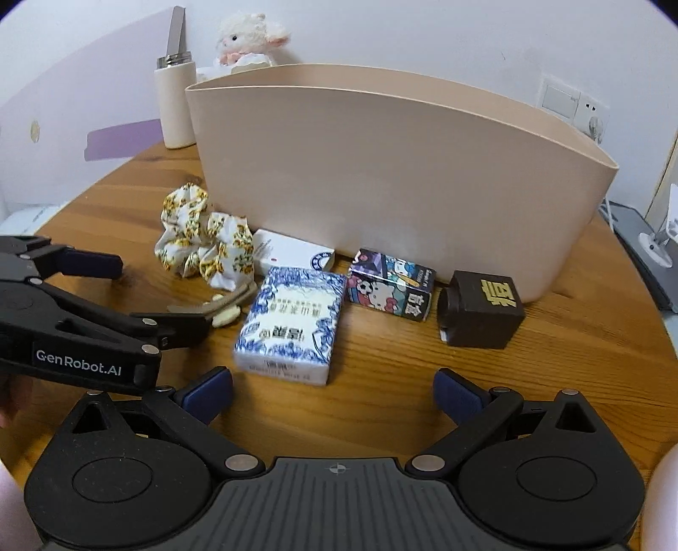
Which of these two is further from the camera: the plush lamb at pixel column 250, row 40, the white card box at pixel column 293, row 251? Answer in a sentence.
Measured from the camera, the farther of the plush lamb at pixel column 250, row 40 and the white card box at pixel column 293, row 251 is the plush lamb.

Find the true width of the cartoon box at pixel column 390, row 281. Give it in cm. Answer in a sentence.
The estimated width of the cartoon box at pixel column 390, row 281 is 3.3 cm.

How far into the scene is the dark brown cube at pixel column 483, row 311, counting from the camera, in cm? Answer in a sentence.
The dark brown cube at pixel column 483, row 311 sits 15.4 cm from the camera.

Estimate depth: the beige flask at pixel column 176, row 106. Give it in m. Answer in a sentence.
The beige flask at pixel column 176, row 106 appears at a camera distance of 0.355 m.

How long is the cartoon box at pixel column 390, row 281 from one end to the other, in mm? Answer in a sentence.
The real-world length of the cartoon box at pixel column 390, row 281 comes to approximately 49 mm.

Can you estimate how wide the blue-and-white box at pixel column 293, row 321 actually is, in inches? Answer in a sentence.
The blue-and-white box at pixel column 293, row 321 measures 1.8 in across.

